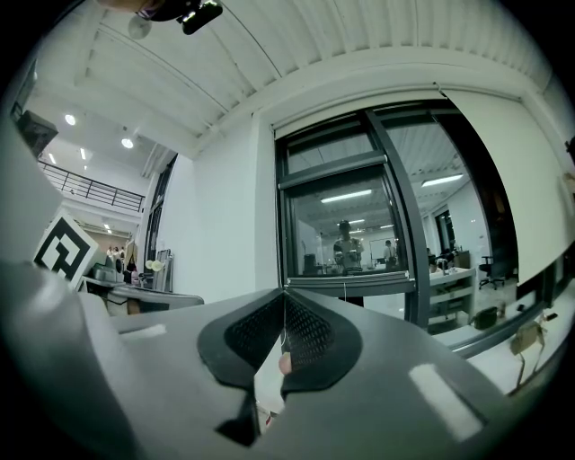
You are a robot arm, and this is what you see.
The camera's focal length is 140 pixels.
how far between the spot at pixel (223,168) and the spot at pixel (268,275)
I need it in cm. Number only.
97.2
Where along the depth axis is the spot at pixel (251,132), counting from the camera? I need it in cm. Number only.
100.0
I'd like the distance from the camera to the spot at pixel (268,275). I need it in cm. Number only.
78.6
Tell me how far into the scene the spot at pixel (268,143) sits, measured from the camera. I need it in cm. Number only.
104.4
